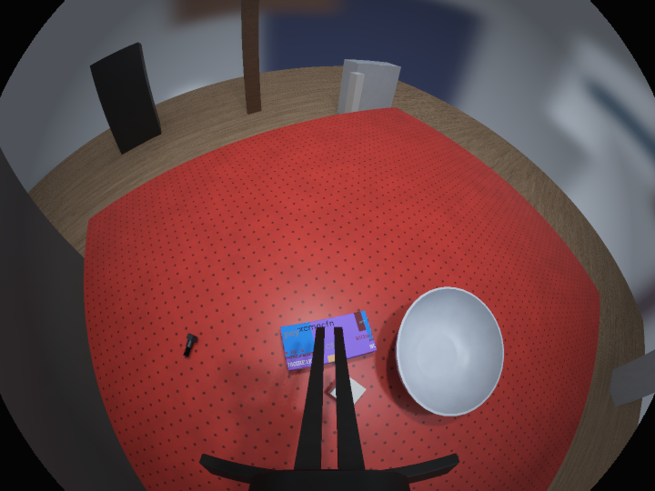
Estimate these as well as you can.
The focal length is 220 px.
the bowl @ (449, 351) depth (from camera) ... 10.9 inches
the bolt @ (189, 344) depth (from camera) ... 9.6 inches
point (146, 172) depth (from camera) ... 55.2 inches
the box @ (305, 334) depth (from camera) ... 10.5 inches
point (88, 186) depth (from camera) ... 50.7 inches
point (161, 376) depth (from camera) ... 8.6 inches
